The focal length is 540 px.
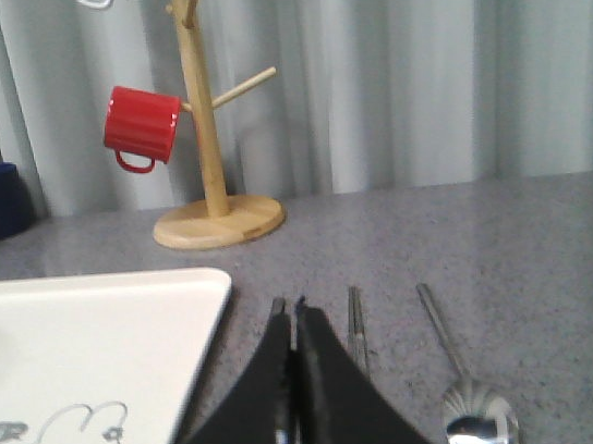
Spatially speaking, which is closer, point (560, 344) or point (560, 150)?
point (560, 344)

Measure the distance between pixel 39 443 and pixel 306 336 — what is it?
27.0 cm

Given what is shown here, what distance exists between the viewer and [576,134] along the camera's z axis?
0.648 meters

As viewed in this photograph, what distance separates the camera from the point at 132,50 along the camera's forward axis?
63.7 centimetres

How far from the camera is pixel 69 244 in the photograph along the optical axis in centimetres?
60.6

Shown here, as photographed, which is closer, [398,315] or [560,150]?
[398,315]

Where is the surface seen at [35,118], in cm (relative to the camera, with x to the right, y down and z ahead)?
(-33.3, -13.3, 68.0)

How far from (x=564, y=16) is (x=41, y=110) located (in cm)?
63.2

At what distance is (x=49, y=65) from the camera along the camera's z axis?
0.662 metres

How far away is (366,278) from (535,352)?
0.491ft

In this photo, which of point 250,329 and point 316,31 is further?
point 316,31

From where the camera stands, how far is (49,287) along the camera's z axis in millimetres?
484

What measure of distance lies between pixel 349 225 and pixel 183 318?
0.224m

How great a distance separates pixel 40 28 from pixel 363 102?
402 mm

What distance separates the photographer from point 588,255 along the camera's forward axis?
45.5 centimetres

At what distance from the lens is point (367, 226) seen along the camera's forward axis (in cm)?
56.6

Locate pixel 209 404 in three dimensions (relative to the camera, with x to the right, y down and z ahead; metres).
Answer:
(-0.051, 0.107, 0.321)

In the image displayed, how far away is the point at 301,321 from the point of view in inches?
4.24

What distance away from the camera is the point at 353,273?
46.4 cm

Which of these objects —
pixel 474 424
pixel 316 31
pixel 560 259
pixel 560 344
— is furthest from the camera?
pixel 316 31

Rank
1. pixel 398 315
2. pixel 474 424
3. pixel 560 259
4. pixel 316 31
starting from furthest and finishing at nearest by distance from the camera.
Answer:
1. pixel 316 31
2. pixel 560 259
3. pixel 398 315
4. pixel 474 424

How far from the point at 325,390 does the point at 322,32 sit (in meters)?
0.595

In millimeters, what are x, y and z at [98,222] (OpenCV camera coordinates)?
(-249, 1, 674)
